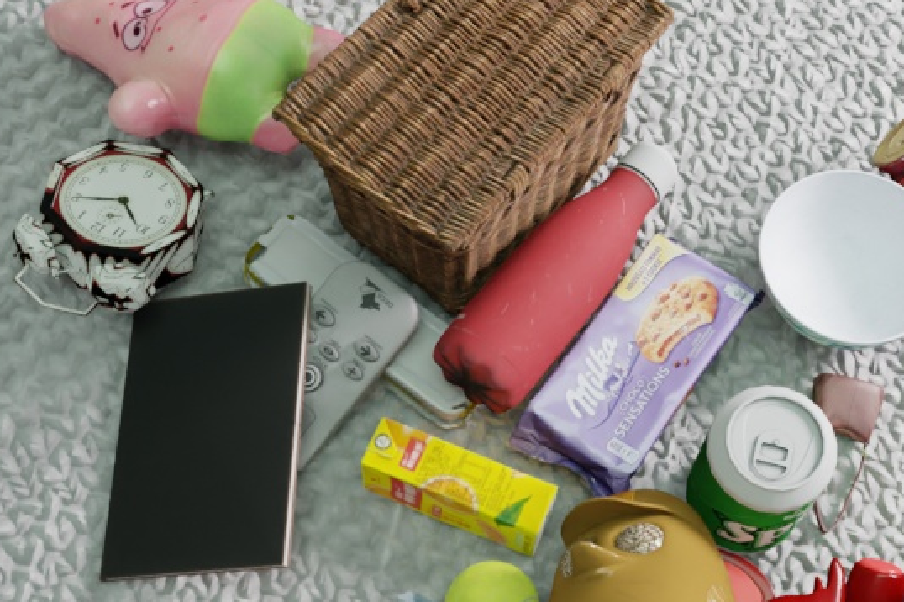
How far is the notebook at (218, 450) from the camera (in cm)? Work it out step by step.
Opposite edges: (220, 291), (195, 573)
Actual size across the view ≈ 19.9 cm
Size in pixels = sqrt((220 - 195)^2 + (573 - 291)^2) = 283 px
Focal length ≈ 1540 px
Depth = focal length * actual size / size in pixels = 1540 * 19.9 / 283 = 108.3 cm
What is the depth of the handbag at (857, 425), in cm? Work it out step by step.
Opposite edges: (861, 379), (819, 531)
Actual size across the view ≈ 11.8 cm
Size in pixels = sqrt((861 - 819)^2 + (531 - 379)^2) = 158 px
Depth = focal length * actual size / size in pixels = 1540 * 11.8 / 158 = 115.0 cm
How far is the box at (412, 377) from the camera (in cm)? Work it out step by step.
Opposite edges: (253, 243), (472, 407)
Actual size across the view ≈ 20.3 cm
Size in pixels = sqrt((472 - 253)^2 + (407 - 243)^2) = 274 px
Depth = focal length * actual size / size in pixels = 1540 * 20.3 / 274 = 114.1 cm
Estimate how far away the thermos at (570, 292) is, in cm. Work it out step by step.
Opposite edges: (664, 149), (463, 392)
Actual size across the view ≈ 23.0 cm
Size in pixels = sqrt((664 - 463)^2 + (392 - 149)^2) = 315 px
Depth = focal length * actual size / size in pixels = 1540 * 23.0 / 315 = 112.4 cm
